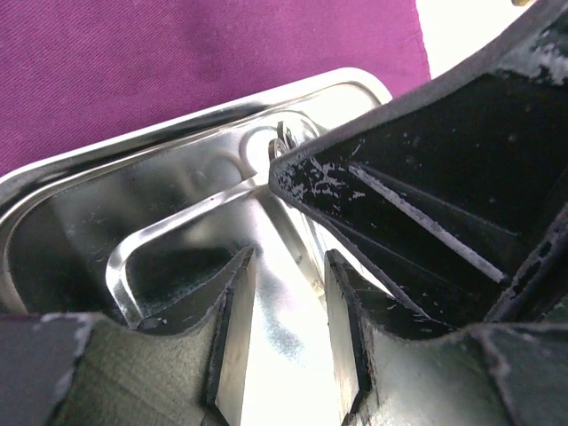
[request] Should the hand be moved left or right to match up with the purple cloth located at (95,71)? Answer in a sentence.
[reply] That's left.
[request] How far does the TCP still need to travel forward to reach the level of the purple cloth? Answer in a sentence.
[reply] It's 3.3 cm.
